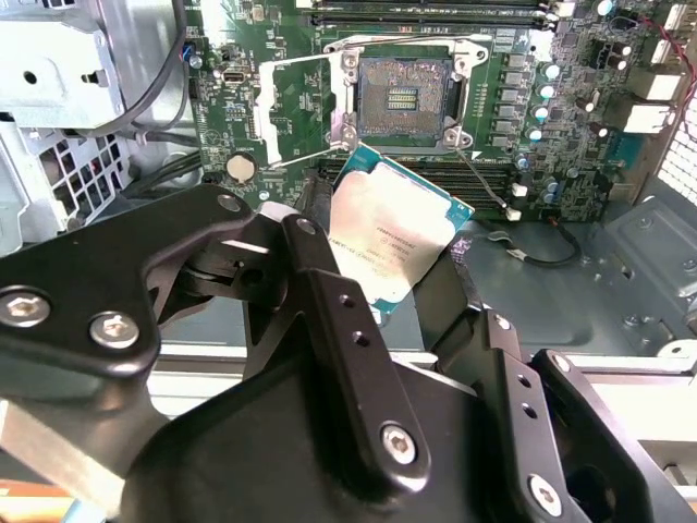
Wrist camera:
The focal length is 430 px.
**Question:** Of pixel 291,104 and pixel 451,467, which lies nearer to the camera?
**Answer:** pixel 451,467

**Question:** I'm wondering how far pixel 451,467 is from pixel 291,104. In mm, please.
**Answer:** roughly 266 mm

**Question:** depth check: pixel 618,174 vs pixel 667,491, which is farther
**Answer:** pixel 618,174

